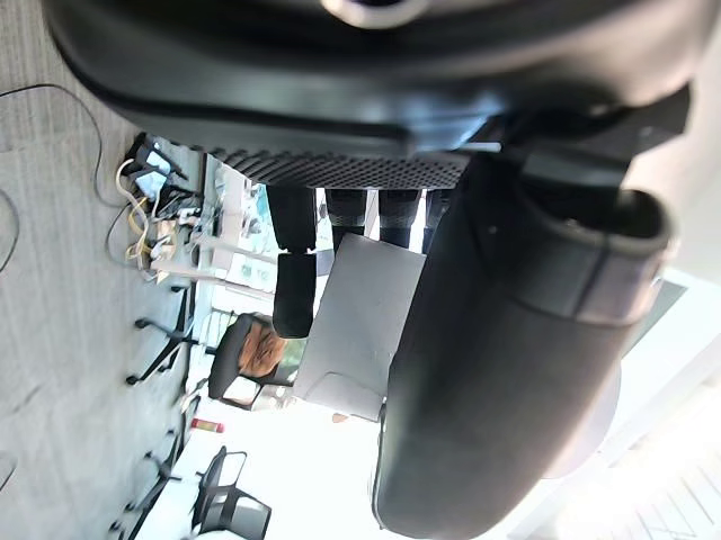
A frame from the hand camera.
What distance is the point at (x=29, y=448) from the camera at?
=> 117.7 centimetres
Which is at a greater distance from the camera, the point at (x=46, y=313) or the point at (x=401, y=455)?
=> the point at (x=46, y=313)
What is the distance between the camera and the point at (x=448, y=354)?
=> 5.6 centimetres
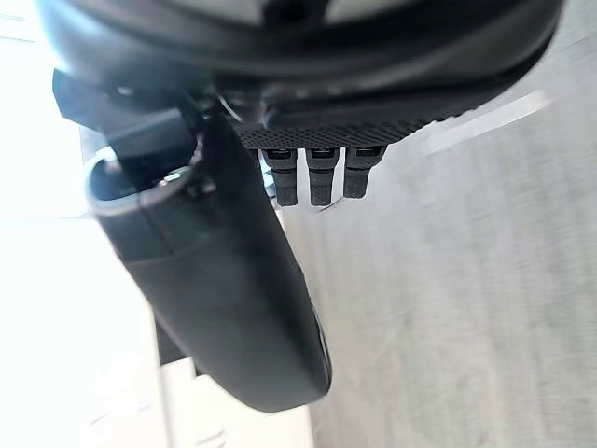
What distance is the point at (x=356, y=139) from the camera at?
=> 8.5 centimetres
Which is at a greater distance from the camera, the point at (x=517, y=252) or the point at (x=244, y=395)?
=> the point at (x=517, y=252)
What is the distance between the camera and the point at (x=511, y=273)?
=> 63.9 centimetres
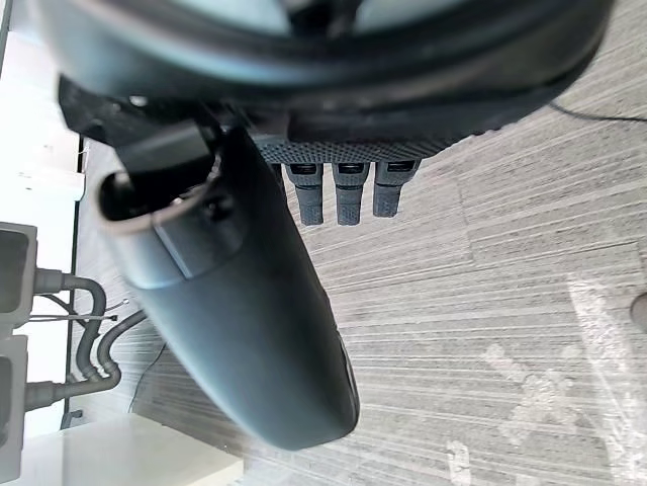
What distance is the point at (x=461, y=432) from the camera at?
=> 60.7 centimetres
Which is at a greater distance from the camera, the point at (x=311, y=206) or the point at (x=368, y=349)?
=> the point at (x=368, y=349)
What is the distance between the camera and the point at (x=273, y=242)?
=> 4.8 centimetres
